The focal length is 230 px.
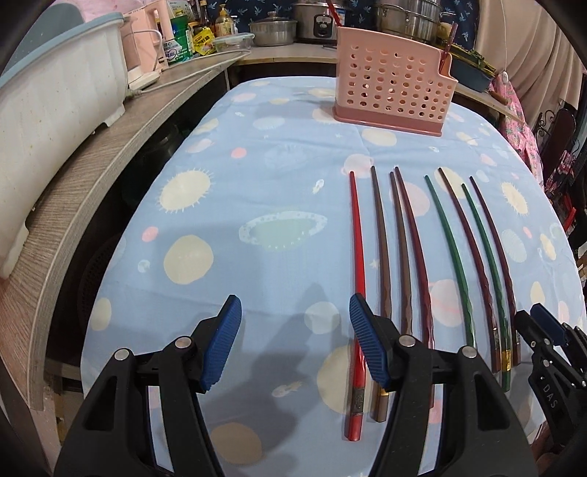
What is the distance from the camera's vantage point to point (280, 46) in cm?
61.7

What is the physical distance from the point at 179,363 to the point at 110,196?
0.587 m

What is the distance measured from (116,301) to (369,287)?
219 mm

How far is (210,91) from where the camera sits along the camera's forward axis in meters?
0.488

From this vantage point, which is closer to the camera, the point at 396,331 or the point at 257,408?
the point at 396,331

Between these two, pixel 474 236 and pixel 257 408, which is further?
pixel 474 236

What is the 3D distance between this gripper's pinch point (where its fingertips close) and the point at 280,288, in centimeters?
3.3

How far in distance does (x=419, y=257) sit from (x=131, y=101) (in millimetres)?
517

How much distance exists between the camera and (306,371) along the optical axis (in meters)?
0.128

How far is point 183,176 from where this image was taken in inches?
9.35

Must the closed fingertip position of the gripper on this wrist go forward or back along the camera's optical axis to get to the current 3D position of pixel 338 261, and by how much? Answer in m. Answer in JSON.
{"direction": "forward", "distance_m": 0.042}

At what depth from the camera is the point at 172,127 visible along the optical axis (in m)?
0.436

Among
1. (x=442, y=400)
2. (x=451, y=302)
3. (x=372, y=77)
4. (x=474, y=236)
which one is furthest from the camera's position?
(x=372, y=77)

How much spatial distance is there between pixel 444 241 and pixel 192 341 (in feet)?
0.694

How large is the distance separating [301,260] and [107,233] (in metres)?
0.522

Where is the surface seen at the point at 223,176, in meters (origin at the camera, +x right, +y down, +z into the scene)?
(-0.078, -0.068, 0.233)

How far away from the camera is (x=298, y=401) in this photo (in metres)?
0.117

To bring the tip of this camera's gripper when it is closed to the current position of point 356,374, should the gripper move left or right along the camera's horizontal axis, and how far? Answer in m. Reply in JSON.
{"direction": "right", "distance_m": 0.040}

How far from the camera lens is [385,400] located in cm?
11.1

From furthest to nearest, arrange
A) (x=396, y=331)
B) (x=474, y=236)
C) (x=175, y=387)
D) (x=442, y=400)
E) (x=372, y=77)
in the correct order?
1. (x=372, y=77)
2. (x=474, y=236)
3. (x=442, y=400)
4. (x=396, y=331)
5. (x=175, y=387)

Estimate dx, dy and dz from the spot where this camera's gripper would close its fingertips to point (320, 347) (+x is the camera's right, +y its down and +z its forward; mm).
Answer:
(17, 38, 7)

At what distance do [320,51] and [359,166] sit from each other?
1.997 ft

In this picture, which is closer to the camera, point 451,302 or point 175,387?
point 175,387

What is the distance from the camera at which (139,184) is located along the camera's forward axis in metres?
0.446

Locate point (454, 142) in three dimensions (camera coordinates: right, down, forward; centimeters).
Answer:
(26.3, -15.7, 27.8)

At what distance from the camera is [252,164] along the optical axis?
242mm

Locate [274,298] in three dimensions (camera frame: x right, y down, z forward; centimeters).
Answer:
(-1.4, 4.3, 15.8)
